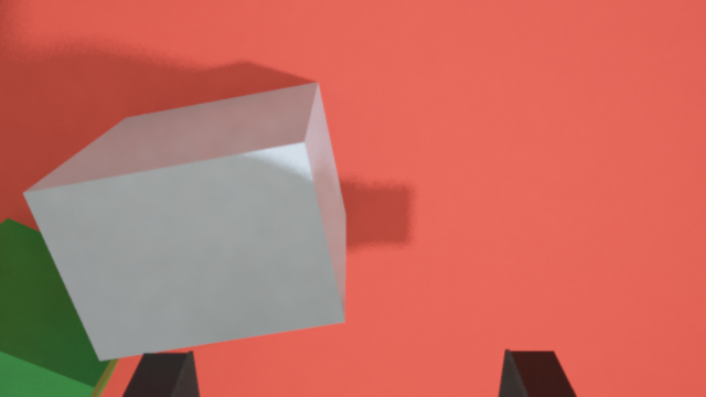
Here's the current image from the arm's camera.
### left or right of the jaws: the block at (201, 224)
Left!

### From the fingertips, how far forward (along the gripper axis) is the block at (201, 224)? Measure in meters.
Around 0.017 meters forward.

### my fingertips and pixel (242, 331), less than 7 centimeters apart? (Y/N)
Y

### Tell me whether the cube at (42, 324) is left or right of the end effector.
Left, no doubt.

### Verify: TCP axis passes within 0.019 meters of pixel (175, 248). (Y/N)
N

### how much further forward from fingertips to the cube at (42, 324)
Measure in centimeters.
About 3.7 centimeters.

